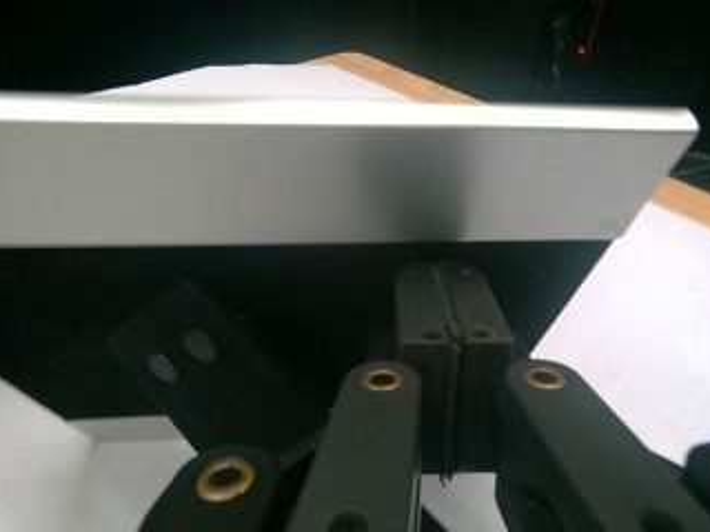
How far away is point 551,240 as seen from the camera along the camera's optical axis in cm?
11.7

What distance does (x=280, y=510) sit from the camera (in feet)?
0.183

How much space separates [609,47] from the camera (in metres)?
1.475

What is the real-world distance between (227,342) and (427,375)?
51mm

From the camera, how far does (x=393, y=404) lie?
2.51 inches

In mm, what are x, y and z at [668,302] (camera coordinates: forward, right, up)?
(260, 179, -21)

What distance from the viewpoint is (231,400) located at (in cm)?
11.1

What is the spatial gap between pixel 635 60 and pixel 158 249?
1.726 metres

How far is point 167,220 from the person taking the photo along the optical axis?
0.354 feet

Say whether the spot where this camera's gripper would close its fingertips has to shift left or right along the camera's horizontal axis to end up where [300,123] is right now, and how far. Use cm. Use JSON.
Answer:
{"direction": "left", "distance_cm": 2.8}

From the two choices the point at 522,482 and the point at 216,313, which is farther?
the point at 216,313

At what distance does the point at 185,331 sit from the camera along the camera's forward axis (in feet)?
0.417

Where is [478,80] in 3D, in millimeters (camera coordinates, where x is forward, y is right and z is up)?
(1367, 358, 536)

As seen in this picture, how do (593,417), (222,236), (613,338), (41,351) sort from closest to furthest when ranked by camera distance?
(593,417), (222,236), (41,351), (613,338)

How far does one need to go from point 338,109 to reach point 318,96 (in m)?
0.392

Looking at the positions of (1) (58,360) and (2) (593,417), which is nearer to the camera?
(2) (593,417)

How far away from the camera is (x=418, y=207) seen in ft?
0.350

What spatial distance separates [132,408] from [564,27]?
5.652 ft

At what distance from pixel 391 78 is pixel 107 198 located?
474mm

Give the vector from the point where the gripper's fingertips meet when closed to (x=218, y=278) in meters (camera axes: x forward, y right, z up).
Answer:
(0.012, -0.052, 0.003)

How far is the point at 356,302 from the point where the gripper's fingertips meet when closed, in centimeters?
1.9

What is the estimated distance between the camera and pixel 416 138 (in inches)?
3.63

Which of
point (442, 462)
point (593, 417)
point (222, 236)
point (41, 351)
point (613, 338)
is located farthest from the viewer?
point (613, 338)

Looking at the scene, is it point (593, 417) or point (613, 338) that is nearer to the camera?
point (593, 417)

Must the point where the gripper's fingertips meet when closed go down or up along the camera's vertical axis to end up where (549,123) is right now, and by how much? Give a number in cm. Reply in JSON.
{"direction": "up", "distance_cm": 3.4}

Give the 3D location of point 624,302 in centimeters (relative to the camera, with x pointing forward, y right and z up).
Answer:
(25.9, 15.2, -2.1)
